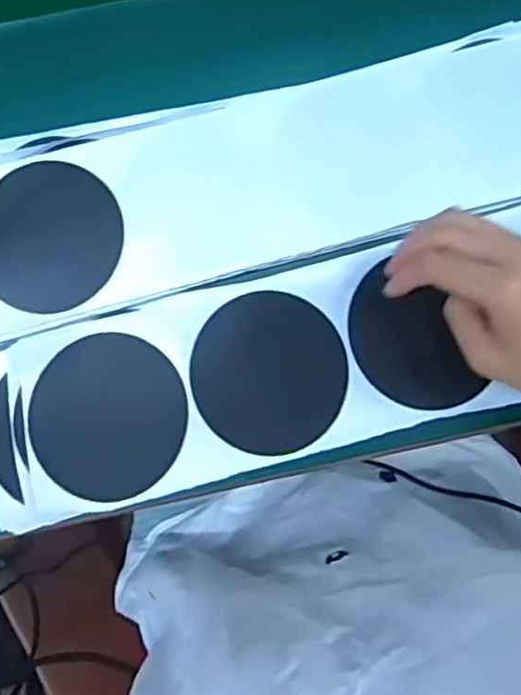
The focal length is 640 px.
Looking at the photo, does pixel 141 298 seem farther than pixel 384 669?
Yes

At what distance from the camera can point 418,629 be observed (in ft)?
0.980

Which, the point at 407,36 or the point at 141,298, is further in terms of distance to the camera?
the point at 407,36

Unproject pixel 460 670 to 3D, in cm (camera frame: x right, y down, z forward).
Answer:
(7.2, 11.1, 27.5)

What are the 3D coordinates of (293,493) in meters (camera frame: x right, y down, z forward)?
(0.023, 0.098, 0.514)

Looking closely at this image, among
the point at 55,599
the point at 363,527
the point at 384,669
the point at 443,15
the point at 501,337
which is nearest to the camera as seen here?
the point at 384,669

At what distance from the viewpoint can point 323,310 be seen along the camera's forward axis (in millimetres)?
409

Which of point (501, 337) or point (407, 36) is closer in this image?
point (501, 337)

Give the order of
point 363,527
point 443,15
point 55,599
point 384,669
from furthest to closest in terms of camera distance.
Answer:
point 55,599 → point 443,15 → point 363,527 → point 384,669

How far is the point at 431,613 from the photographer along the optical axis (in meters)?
0.304

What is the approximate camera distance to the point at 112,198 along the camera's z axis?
39.3cm

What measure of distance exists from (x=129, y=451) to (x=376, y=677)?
0.182 meters

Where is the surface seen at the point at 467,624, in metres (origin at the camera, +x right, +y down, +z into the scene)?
(0.080, 0.101, 0.289)

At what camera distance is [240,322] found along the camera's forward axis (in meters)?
0.410

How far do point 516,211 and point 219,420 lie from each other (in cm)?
24.1

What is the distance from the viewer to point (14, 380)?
1.340 feet

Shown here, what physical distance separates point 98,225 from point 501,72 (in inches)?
11.26

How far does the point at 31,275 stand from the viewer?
39.9 centimetres

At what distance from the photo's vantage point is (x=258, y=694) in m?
0.297

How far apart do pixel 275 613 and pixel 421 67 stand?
1.106 feet

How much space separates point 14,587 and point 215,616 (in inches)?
18.31

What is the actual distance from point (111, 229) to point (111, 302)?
0.046m

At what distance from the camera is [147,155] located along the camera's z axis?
39.3 centimetres
